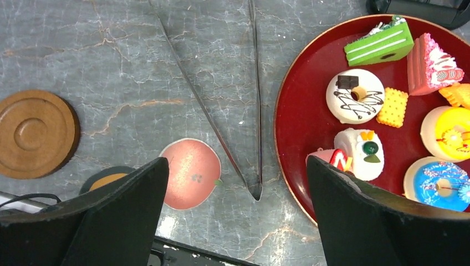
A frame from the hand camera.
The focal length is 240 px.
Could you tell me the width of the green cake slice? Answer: About 44 mm.
